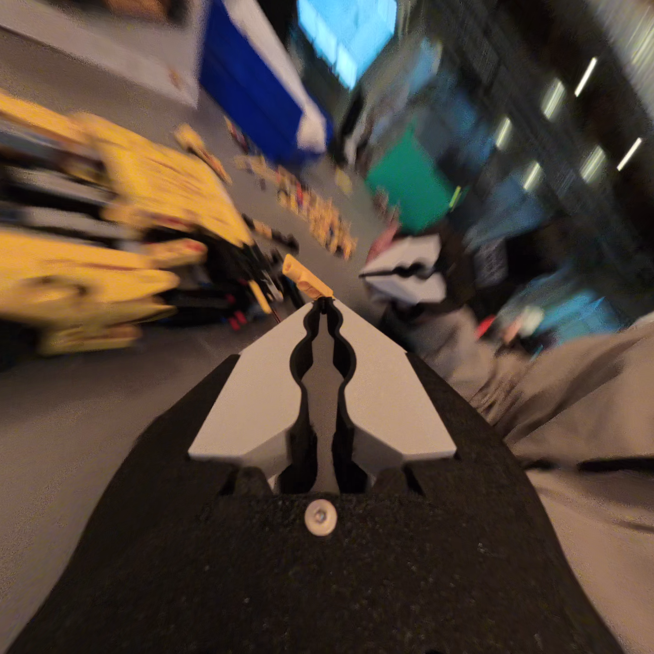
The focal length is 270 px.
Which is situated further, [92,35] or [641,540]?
[92,35]

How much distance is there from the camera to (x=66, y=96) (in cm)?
22.2

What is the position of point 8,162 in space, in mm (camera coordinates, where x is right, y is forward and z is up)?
(-142, 122, 73)

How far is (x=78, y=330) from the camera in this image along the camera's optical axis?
11.1 centimetres

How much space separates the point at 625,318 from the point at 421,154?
5785 millimetres

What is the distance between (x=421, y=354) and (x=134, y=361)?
34.2cm

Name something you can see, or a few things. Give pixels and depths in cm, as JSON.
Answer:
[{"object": "blue bin", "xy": [254, 81], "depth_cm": 42.8}, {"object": "small yellow beam", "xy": [306, 279], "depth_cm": 14.2}, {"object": "grey table", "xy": [88, 407], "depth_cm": 12.1}]

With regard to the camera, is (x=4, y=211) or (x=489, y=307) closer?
(x=4, y=211)

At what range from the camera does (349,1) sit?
451.2 cm

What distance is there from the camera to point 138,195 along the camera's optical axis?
115 millimetres

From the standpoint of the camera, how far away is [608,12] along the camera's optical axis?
7.513ft

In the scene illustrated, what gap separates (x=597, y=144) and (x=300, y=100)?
5.356m

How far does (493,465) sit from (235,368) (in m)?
0.075

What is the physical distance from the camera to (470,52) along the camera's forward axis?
4.271 metres

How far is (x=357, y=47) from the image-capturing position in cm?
477.3

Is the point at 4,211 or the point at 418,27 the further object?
the point at 418,27

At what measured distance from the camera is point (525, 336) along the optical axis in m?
3.482

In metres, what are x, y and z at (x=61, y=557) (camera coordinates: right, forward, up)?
(-0.090, 0.093, -0.078)
